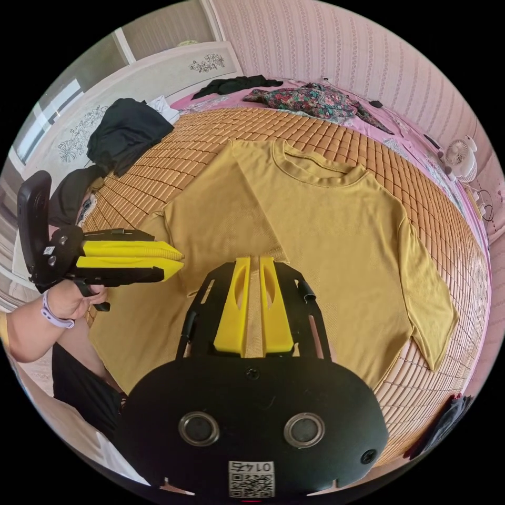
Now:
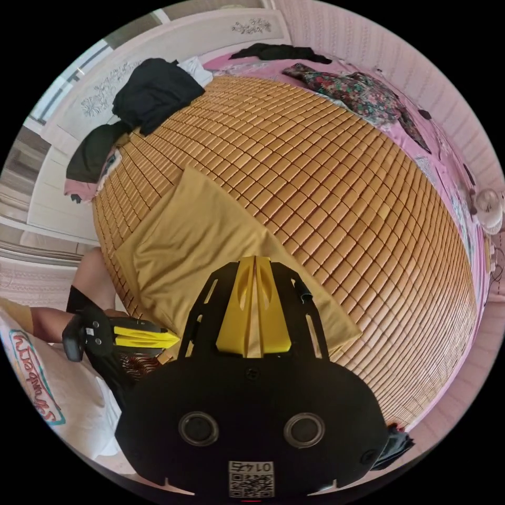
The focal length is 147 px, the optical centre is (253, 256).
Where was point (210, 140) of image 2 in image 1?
[185, 165]
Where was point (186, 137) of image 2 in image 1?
[160, 168]
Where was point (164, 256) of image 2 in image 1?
[144, 297]
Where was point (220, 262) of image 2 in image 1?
hidden
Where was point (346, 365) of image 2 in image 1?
[403, 369]
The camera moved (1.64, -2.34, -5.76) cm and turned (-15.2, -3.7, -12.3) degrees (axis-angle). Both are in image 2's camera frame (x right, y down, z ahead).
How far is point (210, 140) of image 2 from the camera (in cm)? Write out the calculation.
Same point in image 1: (185, 165)
Lens distortion: too large to triangulate
Depth by eye ≈ 27.0 cm
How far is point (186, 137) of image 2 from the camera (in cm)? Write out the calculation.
Same point in image 1: (160, 168)
Lens distortion: too large to triangulate
Depth by eye ≈ 28.6 cm
